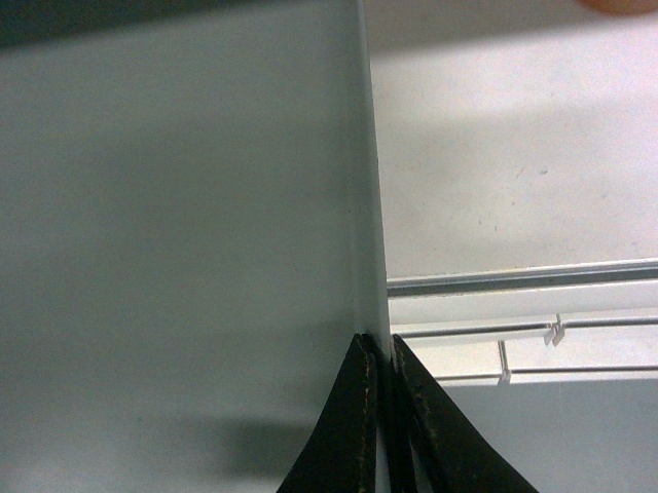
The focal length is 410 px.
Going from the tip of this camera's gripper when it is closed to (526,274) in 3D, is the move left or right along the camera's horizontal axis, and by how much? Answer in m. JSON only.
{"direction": "right", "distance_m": 0.080}

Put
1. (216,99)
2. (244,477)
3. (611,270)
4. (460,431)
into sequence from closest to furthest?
(460,431), (244,477), (216,99), (611,270)

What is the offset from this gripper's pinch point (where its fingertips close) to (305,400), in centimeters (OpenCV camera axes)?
(-1.7, 1.4, 0.2)

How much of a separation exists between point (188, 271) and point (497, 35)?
217 mm

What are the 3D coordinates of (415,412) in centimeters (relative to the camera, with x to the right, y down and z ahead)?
(1.4, 2.8, 7.3)

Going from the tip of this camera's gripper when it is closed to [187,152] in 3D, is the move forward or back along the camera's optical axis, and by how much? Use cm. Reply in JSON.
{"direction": "forward", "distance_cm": 3.1}

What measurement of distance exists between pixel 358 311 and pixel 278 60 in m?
0.09

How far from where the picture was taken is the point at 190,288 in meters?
0.12

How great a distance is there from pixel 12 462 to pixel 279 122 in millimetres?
123

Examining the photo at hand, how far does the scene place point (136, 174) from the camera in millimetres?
133

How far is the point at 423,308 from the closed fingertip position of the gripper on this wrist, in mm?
120

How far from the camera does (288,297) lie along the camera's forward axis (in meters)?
0.11

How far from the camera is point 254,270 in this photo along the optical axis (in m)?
0.12

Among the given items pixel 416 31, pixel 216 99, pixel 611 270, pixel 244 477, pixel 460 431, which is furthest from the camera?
pixel 416 31

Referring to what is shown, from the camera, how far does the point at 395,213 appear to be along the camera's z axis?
0.691 ft

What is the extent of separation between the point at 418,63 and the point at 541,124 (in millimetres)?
76

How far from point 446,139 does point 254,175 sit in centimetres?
12.9

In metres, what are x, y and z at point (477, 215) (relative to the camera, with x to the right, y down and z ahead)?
(0.069, -0.020, 0.203)

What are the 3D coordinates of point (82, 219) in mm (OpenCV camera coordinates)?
(-82, -12, 131)

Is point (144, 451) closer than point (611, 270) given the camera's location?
Yes

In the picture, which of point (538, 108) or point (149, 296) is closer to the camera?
point (149, 296)

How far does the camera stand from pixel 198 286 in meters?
0.12

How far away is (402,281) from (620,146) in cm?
12.7

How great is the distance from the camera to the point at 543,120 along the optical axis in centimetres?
21.2

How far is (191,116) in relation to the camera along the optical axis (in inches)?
5.34

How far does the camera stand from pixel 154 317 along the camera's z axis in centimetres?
11.9

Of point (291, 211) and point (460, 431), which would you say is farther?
point (291, 211)
